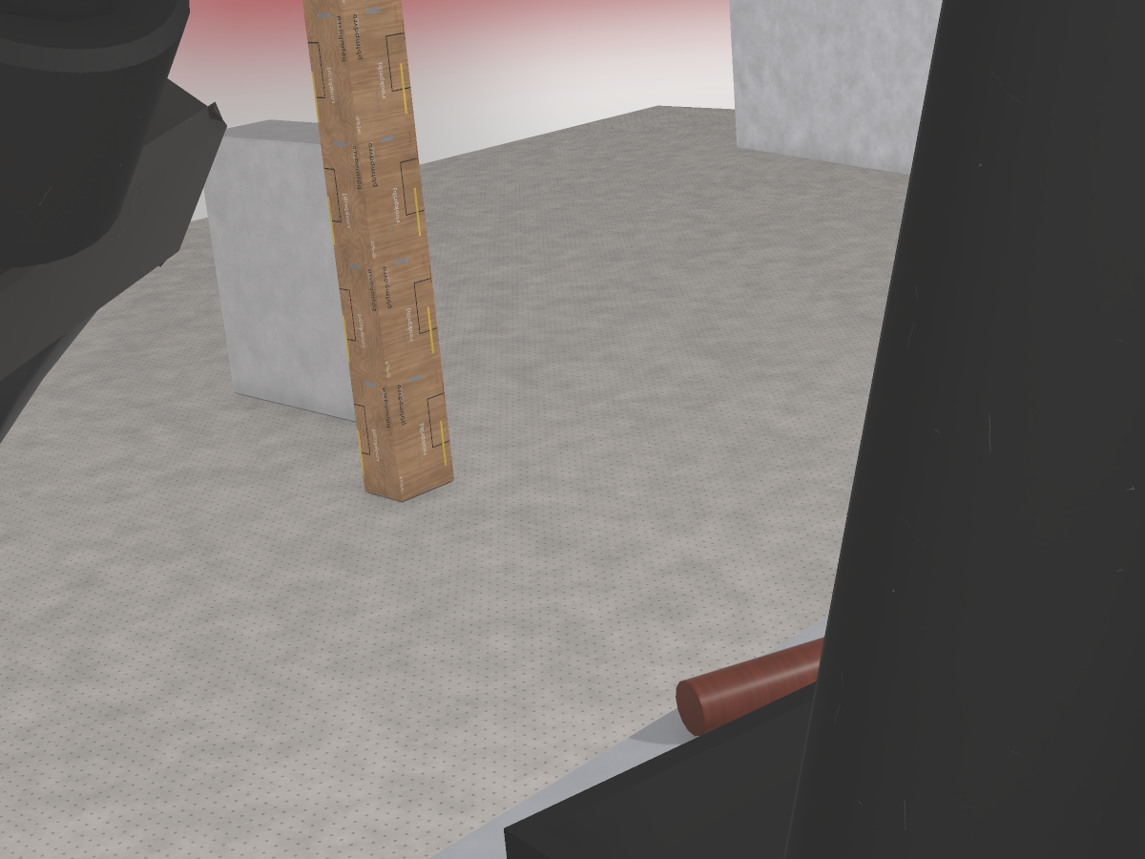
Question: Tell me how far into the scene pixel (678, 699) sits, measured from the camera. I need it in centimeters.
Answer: 77.8

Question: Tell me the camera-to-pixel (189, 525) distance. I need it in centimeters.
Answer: 281.8

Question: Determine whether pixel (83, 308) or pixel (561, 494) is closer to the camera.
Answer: pixel (83, 308)

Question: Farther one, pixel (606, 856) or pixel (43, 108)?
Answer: pixel (606, 856)

